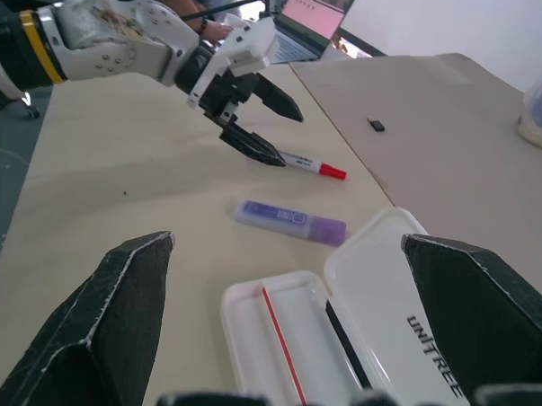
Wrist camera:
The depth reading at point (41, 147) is 421 mm.
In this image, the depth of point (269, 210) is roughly 354 mm.
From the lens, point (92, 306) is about 61 mm away.
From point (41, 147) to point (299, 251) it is 335 mm.
